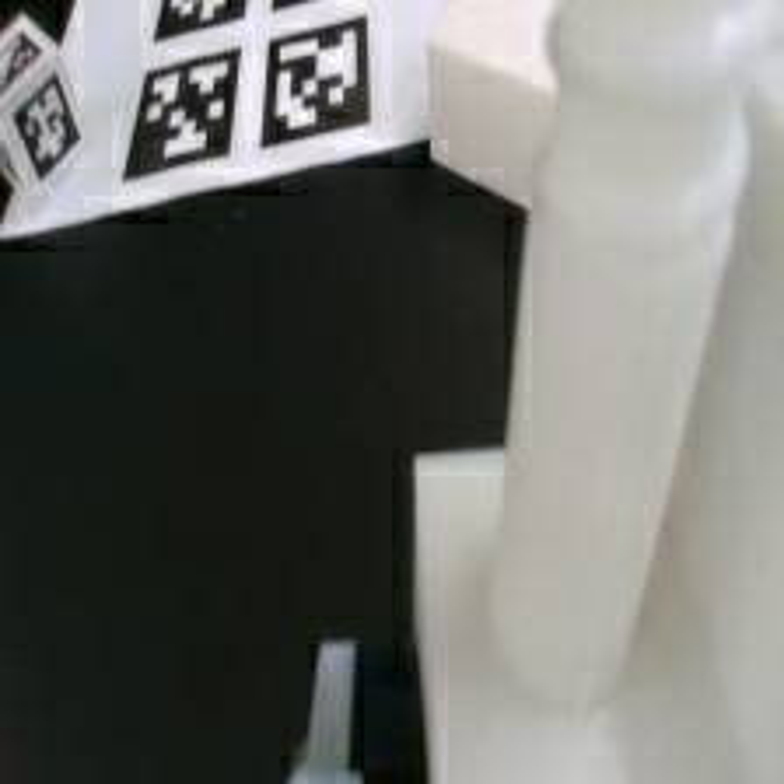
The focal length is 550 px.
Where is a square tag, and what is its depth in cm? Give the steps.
Pixel: (316, 78)
Opposite edges: (268, 84), (365, 79)
Size in pixels = √((365 - 268)² + (84 - 79)²) = 97 px
Physical size ≈ 4.6 cm
Depth = focal length · physical size / size in pixels = 550 · 4.6 / 97 = 26.1 cm
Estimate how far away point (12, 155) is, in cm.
22.7
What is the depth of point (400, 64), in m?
0.246
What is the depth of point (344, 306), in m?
0.197
